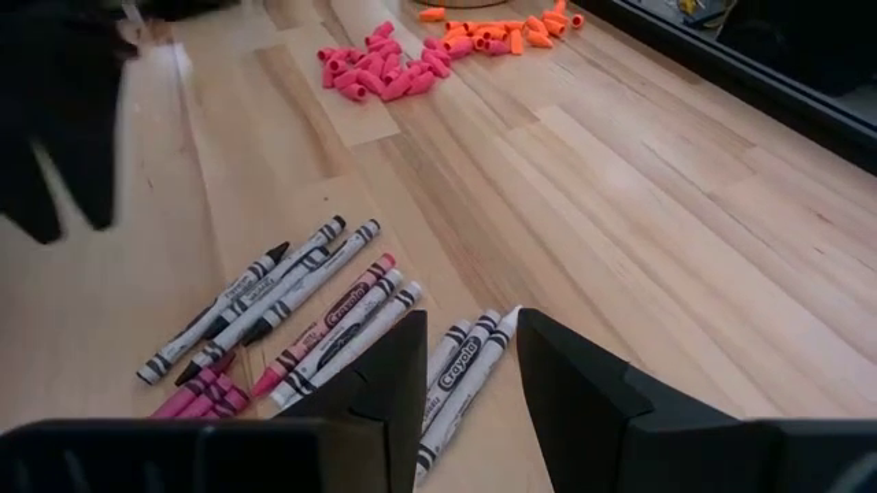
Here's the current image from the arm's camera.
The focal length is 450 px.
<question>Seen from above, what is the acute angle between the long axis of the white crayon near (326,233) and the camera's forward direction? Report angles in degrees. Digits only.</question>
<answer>34</answer>
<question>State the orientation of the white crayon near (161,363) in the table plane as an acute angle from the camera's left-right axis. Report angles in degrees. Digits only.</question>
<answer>62</answer>
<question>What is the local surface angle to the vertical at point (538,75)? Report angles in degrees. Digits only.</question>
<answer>90</answer>
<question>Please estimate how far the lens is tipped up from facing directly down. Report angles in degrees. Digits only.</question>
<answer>41</answer>
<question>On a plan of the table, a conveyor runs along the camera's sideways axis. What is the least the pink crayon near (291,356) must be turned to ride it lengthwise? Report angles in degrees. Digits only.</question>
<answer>56</answer>
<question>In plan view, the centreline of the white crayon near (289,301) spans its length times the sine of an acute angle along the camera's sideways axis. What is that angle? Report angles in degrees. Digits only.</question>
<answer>32</answer>
